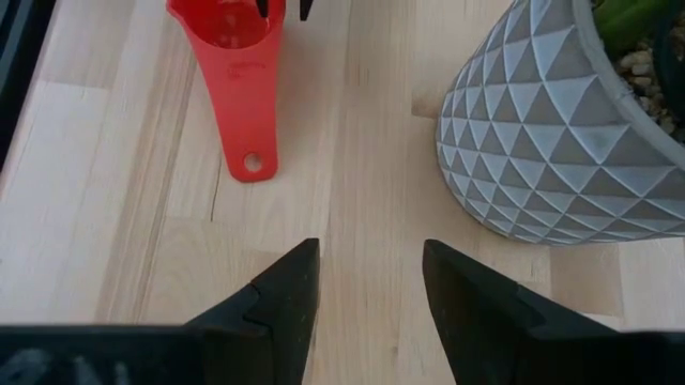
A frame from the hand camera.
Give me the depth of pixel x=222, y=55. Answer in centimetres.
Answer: 17.3 cm
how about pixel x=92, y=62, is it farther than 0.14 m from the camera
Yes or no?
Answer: yes
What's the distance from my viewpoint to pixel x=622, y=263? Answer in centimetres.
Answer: 21.7 cm
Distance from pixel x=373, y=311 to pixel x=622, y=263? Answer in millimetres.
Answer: 161 mm
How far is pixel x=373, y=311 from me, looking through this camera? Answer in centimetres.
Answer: 19.8 cm
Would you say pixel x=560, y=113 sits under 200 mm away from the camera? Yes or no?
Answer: yes
